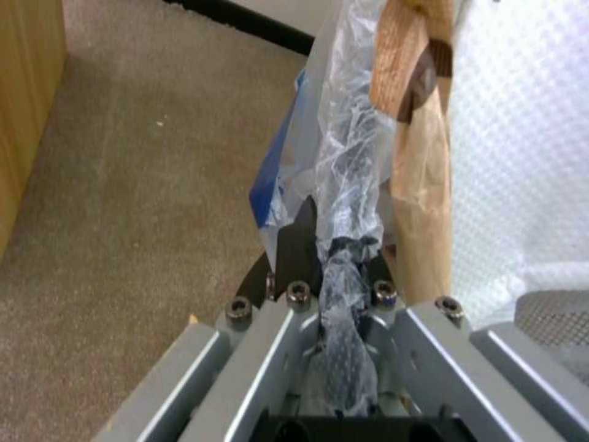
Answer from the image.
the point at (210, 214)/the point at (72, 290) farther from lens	The point at (210, 214)
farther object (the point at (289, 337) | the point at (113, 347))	The point at (113, 347)
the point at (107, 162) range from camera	19.4 inches
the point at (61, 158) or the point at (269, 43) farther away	The point at (269, 43)
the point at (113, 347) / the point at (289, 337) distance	14.9 inches
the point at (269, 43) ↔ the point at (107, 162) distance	23.0 inches
